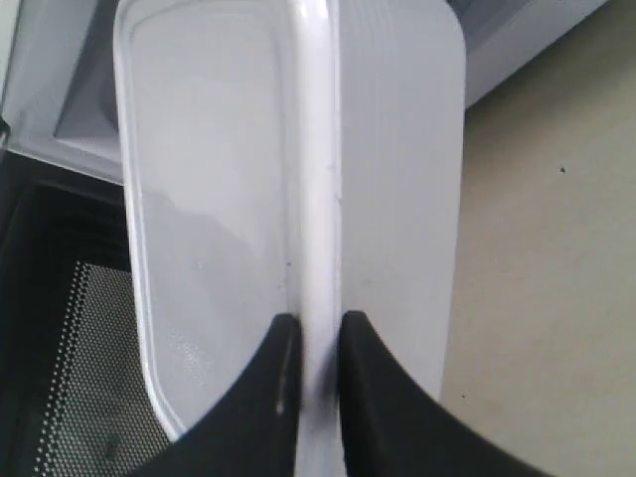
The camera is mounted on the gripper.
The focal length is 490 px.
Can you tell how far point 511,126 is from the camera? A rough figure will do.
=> It's roughly 31 cm from the lens.
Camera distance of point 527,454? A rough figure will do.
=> The depth is 23 cm.
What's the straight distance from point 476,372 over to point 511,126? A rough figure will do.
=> Best guess: 15 cm.
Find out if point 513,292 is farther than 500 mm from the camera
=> no
